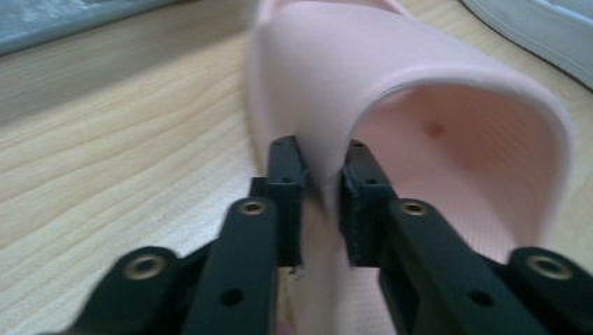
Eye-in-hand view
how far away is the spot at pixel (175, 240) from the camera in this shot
12.6 cm
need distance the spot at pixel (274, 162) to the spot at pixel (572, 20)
23.7 cm
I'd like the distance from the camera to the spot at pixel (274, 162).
9.3 cm
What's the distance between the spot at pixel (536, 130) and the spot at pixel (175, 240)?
14.2 cm
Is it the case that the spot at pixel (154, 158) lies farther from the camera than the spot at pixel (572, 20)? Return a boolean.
false
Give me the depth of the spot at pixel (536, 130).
10.4 cm
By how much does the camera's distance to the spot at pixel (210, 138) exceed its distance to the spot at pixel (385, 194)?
7.1 cm
